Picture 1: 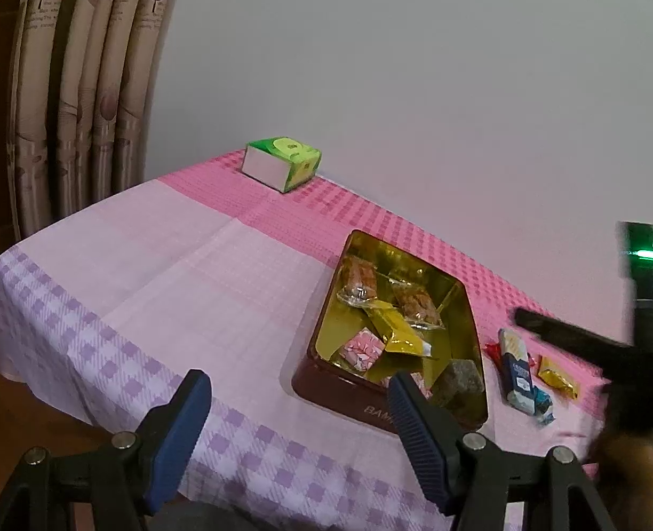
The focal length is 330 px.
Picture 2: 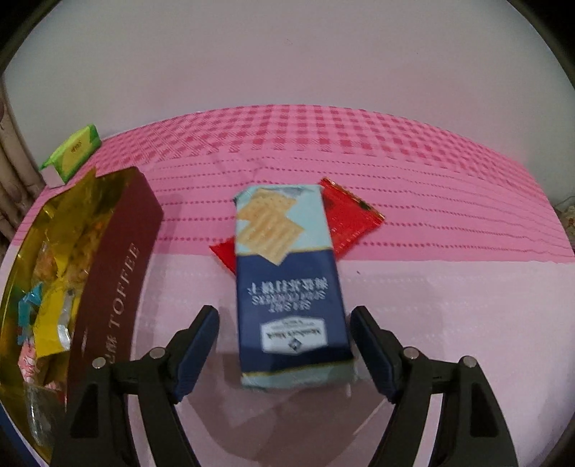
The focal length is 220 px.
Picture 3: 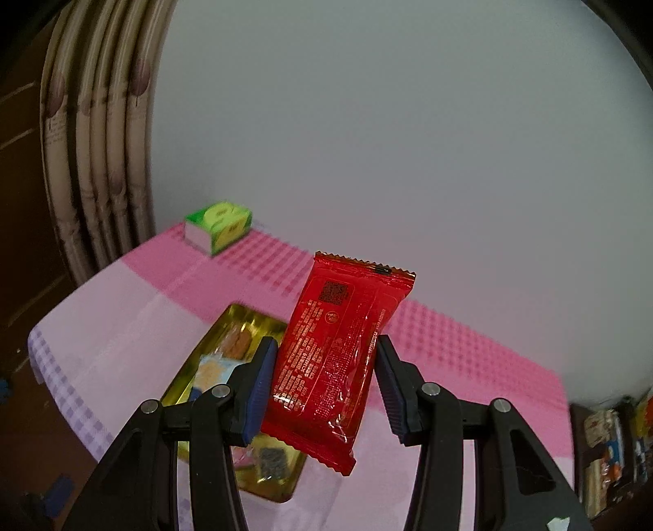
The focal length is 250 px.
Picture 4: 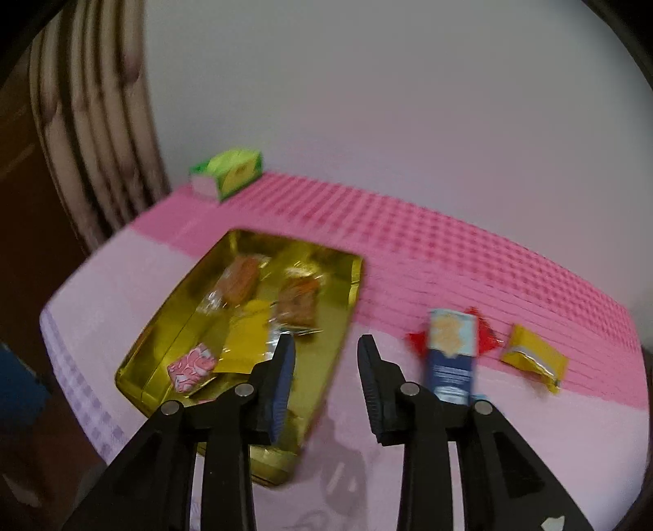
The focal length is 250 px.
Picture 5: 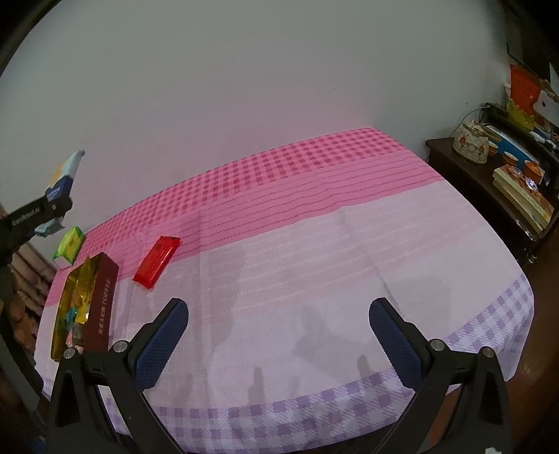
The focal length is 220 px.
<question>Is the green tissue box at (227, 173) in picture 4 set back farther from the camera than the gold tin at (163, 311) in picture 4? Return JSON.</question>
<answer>{"value": true}</answer>
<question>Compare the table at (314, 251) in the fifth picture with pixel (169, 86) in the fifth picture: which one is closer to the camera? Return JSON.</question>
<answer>{"value": "table at (314, 251) in the fifth picture"}</answer>
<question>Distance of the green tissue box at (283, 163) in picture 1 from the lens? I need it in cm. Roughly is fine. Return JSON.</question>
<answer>{"value_cm": 53}</answer>
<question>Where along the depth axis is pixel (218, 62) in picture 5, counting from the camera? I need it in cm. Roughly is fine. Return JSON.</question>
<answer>{"value_cm": 36}</answer>
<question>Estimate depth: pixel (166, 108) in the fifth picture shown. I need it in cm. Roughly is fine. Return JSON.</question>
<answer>{"value_cm": 40}</answer>
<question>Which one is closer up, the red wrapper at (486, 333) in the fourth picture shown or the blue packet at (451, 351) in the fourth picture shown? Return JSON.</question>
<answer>{"value": "blue packet"}</answer>
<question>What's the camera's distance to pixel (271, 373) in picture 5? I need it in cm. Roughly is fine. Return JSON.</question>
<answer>{"value_cm": 20}</answer>
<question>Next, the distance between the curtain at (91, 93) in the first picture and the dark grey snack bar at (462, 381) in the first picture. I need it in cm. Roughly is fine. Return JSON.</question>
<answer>{"value_cm": 91}</answer>
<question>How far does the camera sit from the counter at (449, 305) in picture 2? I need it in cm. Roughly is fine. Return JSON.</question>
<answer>{"value_cm": 12}</answer>
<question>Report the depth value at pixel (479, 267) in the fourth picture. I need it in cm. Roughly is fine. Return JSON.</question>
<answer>{"value_cm": 34}</answer>
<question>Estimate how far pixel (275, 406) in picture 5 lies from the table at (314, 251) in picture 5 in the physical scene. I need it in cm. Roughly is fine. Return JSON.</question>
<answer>{"value_cm": 20}</answer>
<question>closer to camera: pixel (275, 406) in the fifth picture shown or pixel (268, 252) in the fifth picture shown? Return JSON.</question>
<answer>{"value": "pixel (275, 406) in the fifth picture shown"}</answer>
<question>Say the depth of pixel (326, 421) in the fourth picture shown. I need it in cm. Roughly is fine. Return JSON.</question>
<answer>{"value_cm": 20}</answer>
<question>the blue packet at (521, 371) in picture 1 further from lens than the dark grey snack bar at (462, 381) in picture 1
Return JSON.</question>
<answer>{"value": true}</answer>
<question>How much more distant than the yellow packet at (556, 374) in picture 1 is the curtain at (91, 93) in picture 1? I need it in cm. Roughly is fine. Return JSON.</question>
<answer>{"value_cm": 16}</answer>
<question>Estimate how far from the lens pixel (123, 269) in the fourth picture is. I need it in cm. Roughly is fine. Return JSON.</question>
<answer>{"value_cm": 32}</answer>
